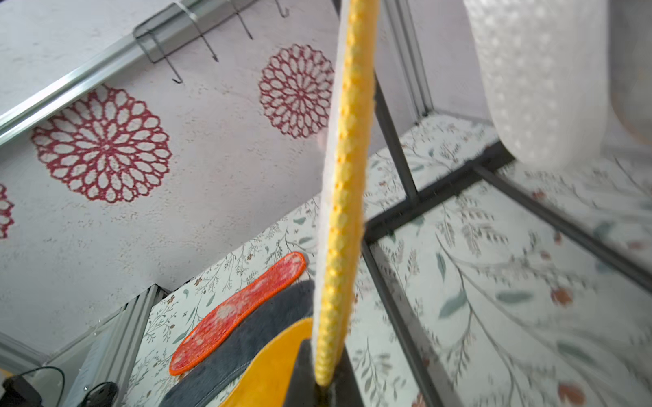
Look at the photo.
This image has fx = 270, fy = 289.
Could you check if pixel [84, 181] is closer to the camera than 400 mm?
Answer:
nope
Say the depth of pixel [610, 297]. Answer in a sentence.
Answer:
The camera is 229 mm from pixel [610, 297].
Tell me the distance from the viewpoint to pixel [471, 220]. Answer in a sentence.
Answer:
It's 347 mm away.
If I drew a straight line from pixel [278, 2] to pixel [84, 181], how long would it be? Answer in a sentence.
Answer:
It comes to 478 mm.
i need the depth for pixel [278, 2]
Tell me briefly.
Answer:
Somewhere near 489 mm.
Pixel [29, 324] or pixel [480, 355]: which one is nearer the camera? Answer in a sentence.
Answer:
I'd say pixel [480, 355].
Please verify whether the lens is less than 200 mm from pixel [291, 39].
Answer:
nope
So how far is pixel [610, 297] from pixel [471, 220]? Tell me briefly.
Answer:
About 139 mm apart.
